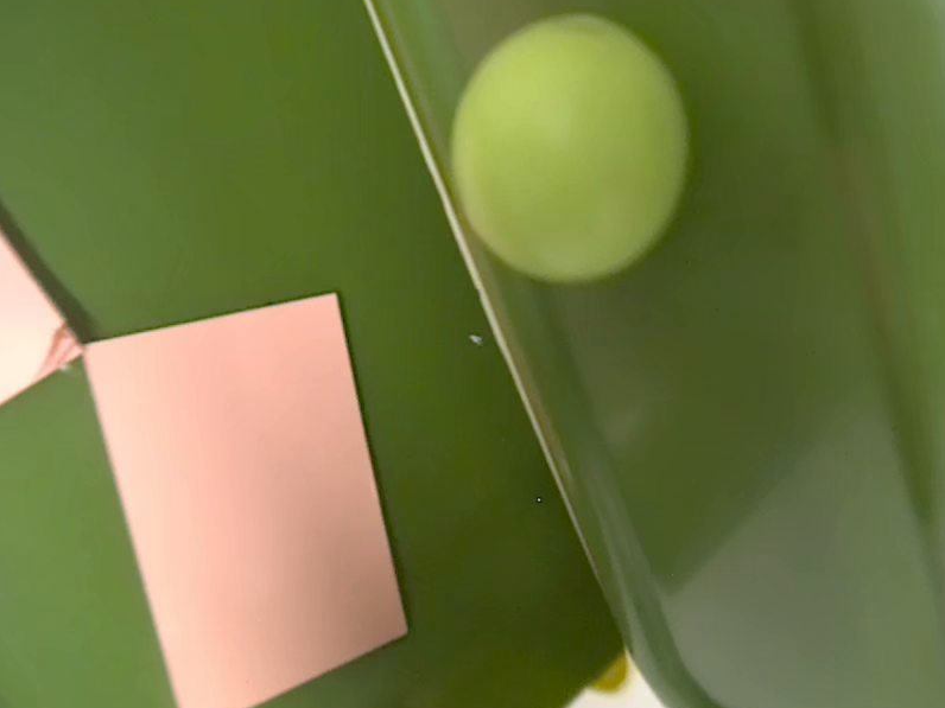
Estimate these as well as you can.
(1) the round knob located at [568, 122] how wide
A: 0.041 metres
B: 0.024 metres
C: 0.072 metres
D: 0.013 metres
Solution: B
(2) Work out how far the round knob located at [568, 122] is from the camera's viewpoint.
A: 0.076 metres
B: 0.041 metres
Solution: A
